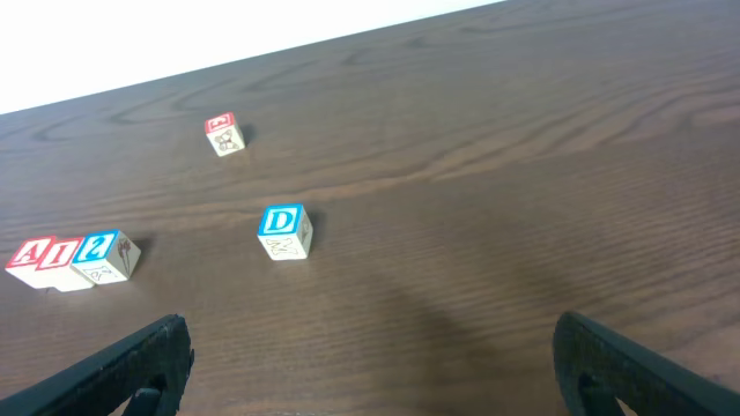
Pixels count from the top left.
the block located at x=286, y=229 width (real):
41 mm
